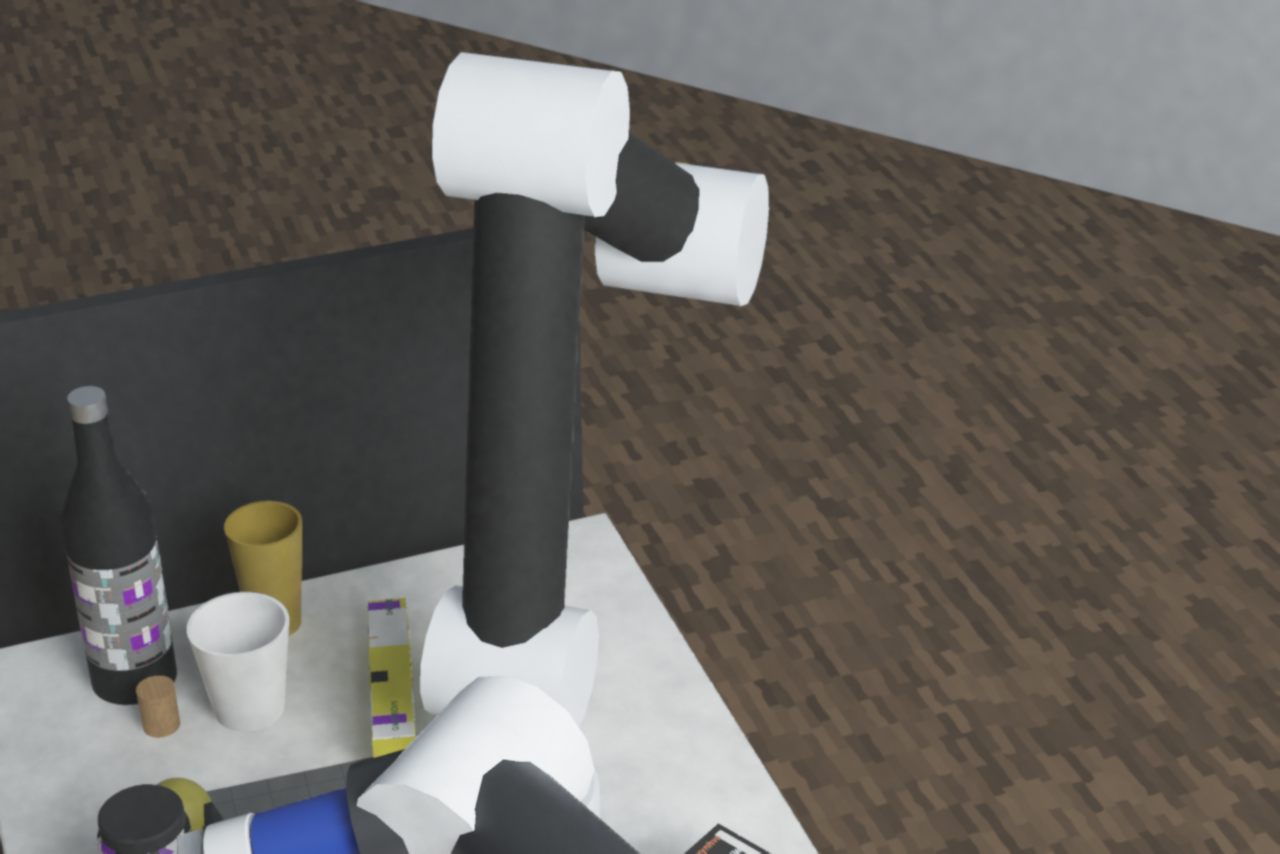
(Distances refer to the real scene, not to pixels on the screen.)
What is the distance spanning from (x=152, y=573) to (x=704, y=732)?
1.626ft

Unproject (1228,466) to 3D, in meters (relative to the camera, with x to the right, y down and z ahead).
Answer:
(0.938, 0.063, 3.423)

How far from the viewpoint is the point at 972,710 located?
2.938 m

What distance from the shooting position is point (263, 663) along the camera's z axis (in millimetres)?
1824

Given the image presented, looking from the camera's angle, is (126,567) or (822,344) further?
(822,344)

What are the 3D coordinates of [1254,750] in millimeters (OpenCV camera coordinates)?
(821, 432, 2871)

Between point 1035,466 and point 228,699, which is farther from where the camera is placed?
point 1035,466

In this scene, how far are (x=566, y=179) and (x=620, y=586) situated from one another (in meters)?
0.644

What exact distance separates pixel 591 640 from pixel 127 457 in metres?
0.566

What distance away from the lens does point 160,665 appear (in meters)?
1.894

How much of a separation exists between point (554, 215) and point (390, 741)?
0.514m

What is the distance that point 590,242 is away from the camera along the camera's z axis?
4.037 meters

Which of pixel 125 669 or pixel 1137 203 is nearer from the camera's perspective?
pixel 125 669

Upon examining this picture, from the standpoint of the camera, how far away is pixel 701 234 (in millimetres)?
1633

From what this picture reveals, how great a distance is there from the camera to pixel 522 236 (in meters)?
1.518

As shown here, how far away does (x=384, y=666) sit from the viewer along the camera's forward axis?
1.861m

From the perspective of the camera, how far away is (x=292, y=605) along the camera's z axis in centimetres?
196.0
